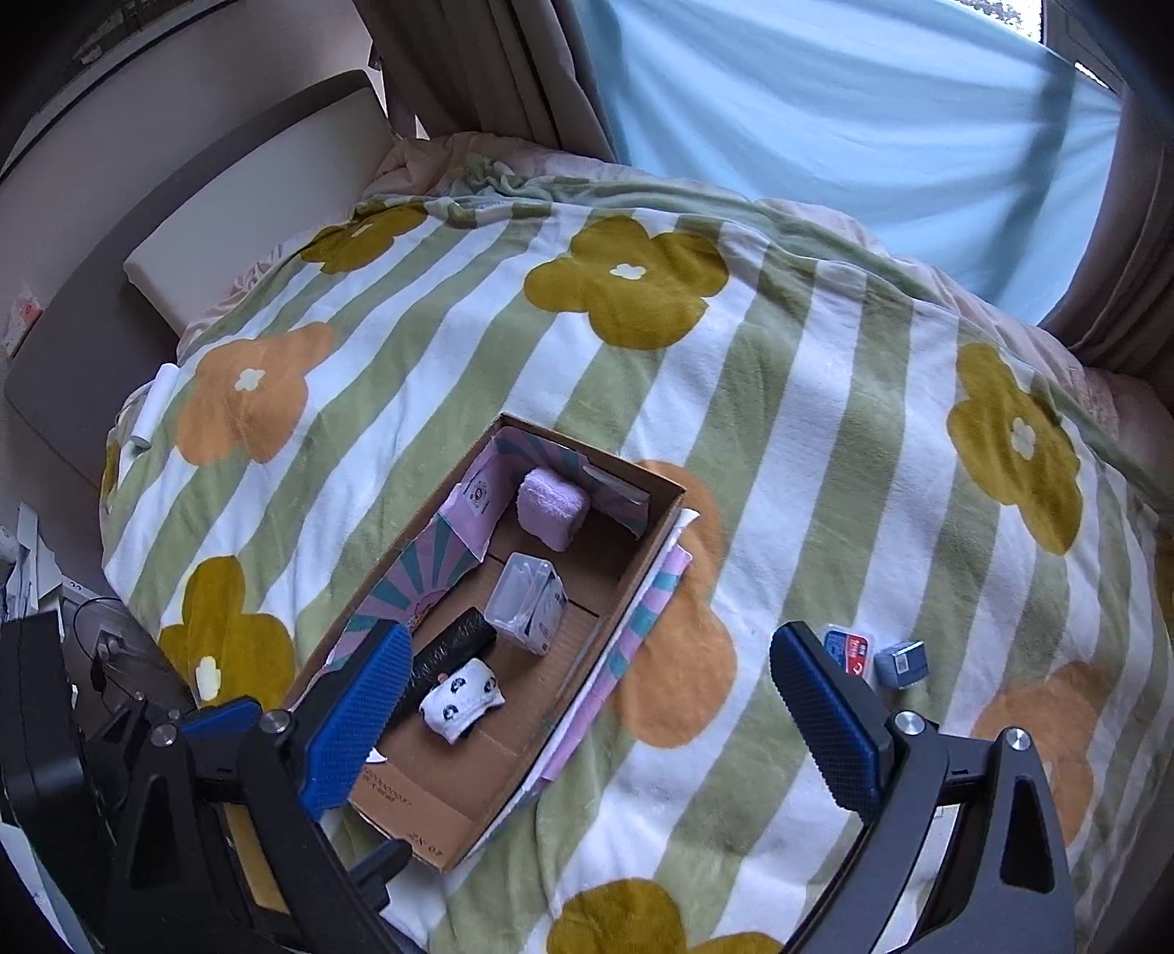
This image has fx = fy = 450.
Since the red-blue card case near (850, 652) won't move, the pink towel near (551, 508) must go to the right in the image to meet it.
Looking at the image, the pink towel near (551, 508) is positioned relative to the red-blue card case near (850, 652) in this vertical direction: up.
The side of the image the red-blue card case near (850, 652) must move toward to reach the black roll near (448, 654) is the left.
